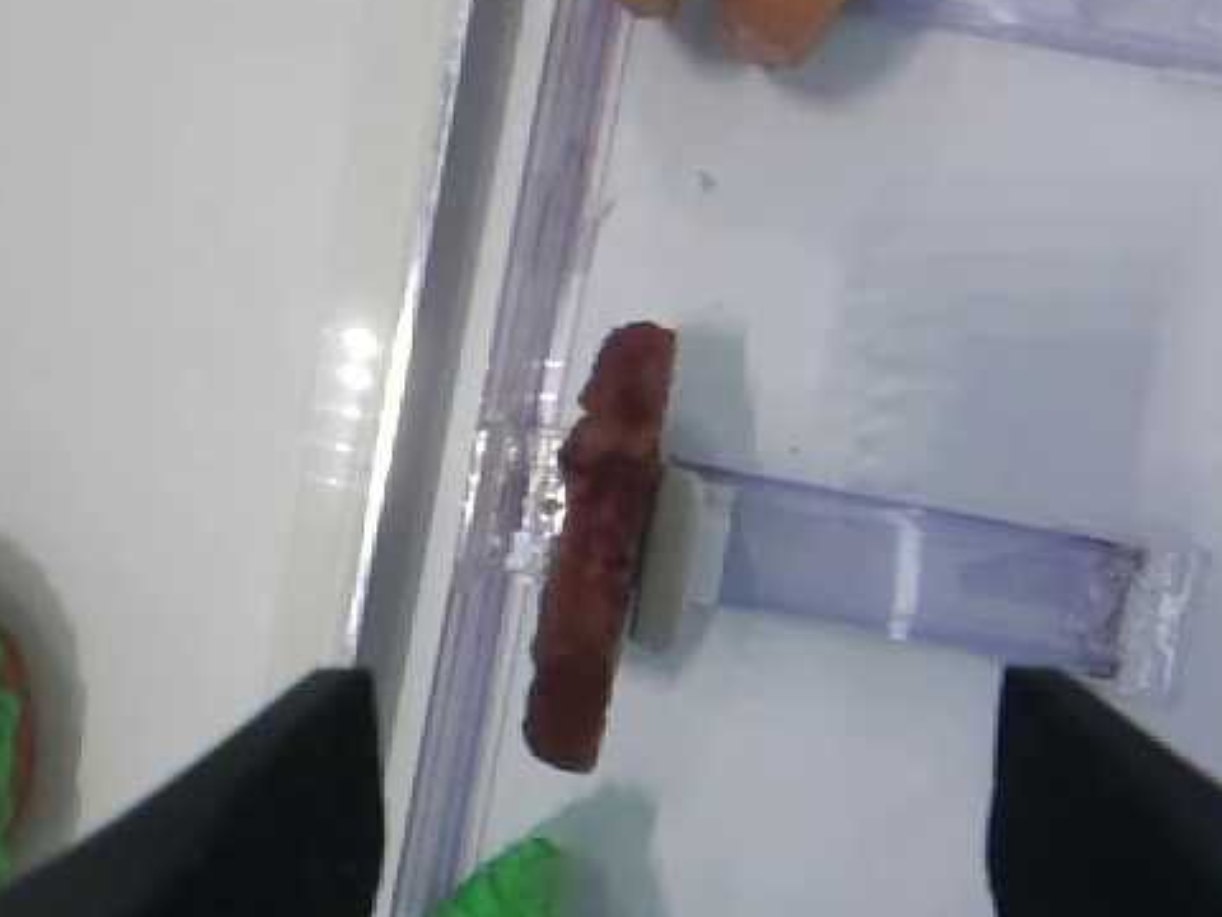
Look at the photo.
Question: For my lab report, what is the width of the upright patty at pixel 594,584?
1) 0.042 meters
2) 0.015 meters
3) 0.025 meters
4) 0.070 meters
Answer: 2)

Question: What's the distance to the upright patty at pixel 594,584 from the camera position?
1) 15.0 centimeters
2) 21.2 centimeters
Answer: 2)

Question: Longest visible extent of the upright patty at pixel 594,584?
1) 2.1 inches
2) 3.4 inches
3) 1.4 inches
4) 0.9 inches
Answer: 2)

